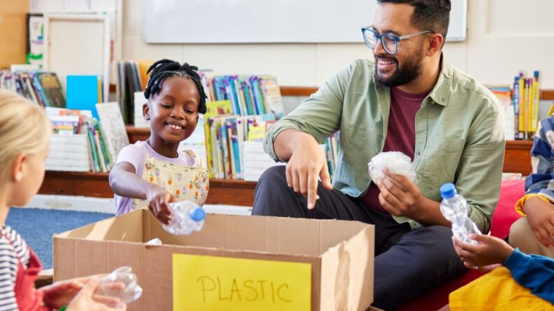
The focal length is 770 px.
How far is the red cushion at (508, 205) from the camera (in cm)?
252.7
